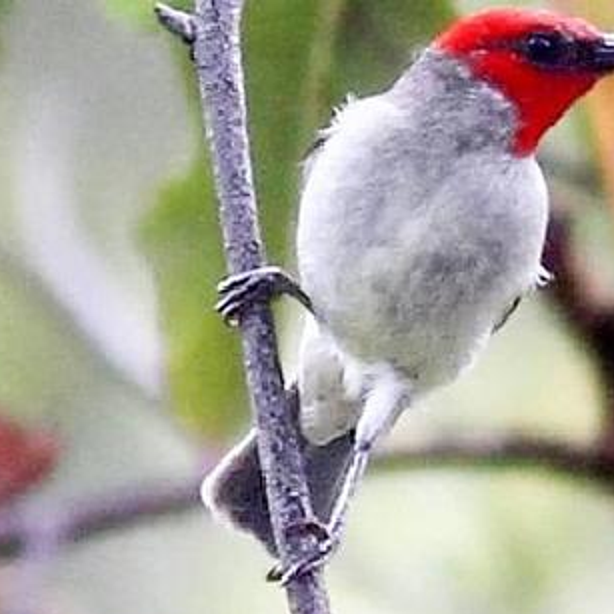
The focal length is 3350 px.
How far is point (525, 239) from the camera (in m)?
0.450
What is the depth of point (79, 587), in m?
0.632
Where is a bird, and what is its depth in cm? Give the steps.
Location: (417, 241)
Edge pixels: (245, 529), (553, 13)
Size in the image = sqrt((553 - 245)^2 + (529 - 13)^2) = 601 px
Actual size: about 8.1 cm
Distance from the camera = focal length * actual size / size in the image = 3350 * 8.1 / 601 = 45.1 cm
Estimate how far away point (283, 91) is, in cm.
50.2
